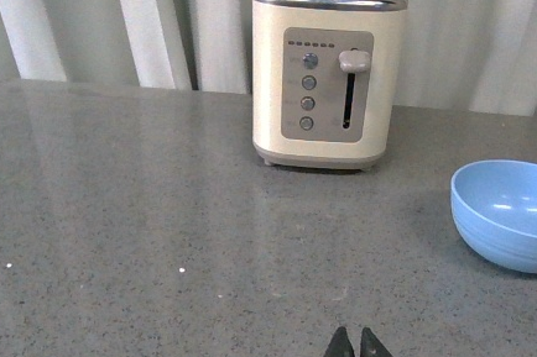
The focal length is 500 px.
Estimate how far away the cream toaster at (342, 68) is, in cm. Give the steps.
Physical size ≈ 14.2 cm
Endpoints: (253, 64), (397, 72)
Apparent size = √((397 − 253)² + (72 − 64)²) = 144 px
Distance from the camera = focal length × physical size / apparent size = 500 × 14.2 / 144 = 49.3 cm
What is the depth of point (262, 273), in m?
0.400
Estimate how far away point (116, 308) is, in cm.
35.8
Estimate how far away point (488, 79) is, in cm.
71.0
